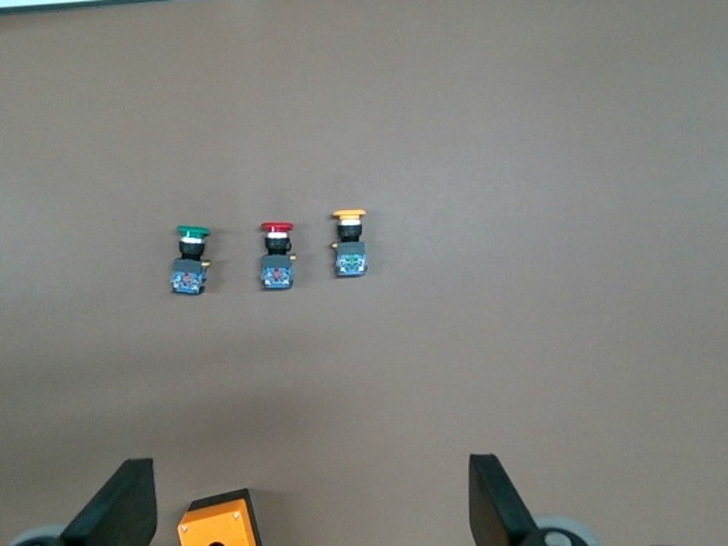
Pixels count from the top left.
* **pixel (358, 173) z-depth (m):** 0.648
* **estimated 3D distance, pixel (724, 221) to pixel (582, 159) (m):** 0.198
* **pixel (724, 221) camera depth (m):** 0.678
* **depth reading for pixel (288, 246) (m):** 0.625
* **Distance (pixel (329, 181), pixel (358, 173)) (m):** 0.037
